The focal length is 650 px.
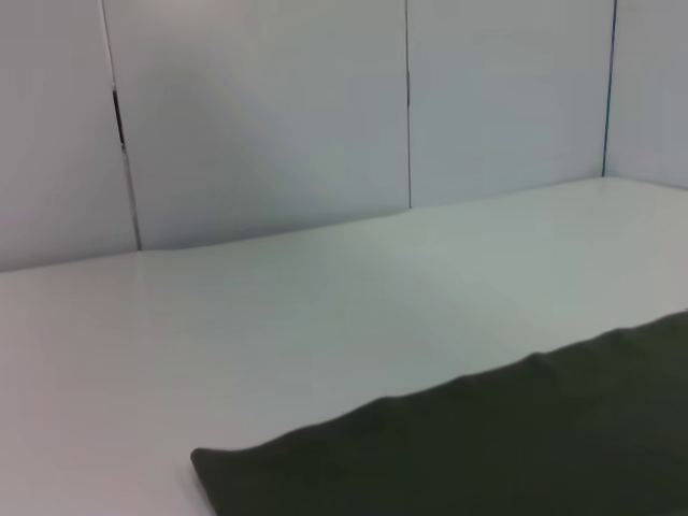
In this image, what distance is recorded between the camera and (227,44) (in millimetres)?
775

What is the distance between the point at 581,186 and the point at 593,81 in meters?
0.16

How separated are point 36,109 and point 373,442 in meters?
0.55

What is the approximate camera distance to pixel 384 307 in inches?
24.04

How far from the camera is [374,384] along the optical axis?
478 mm

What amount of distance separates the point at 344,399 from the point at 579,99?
743mm

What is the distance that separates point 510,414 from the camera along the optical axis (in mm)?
431

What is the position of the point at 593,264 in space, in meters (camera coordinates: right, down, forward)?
(0.268, 0.003, 0.689)

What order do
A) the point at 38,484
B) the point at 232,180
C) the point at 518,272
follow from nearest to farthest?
the point at 38,484 → the point at 518,272 → the point at 232,180

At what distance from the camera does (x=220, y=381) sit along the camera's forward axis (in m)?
0.50

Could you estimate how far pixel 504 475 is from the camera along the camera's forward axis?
1.218ft

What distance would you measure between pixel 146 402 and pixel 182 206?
38.1cm

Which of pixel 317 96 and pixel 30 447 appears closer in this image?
pixel 30 447

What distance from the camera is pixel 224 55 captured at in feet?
2.55

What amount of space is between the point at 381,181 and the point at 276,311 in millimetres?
348

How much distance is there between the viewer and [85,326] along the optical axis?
611 mm

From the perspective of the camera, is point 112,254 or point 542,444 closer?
point 542,444

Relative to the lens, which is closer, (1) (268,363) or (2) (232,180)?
(1) (268,363)

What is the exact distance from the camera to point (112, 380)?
0.51 m

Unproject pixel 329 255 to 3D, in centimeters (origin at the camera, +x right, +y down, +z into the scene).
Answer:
(-0.8, -0.8, 76.8)

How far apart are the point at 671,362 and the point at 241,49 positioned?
1.866 feet

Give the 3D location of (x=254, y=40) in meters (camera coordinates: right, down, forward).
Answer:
(-0.098, -0.265, 0.785)

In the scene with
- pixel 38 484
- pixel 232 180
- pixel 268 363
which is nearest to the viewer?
pixel 38 484
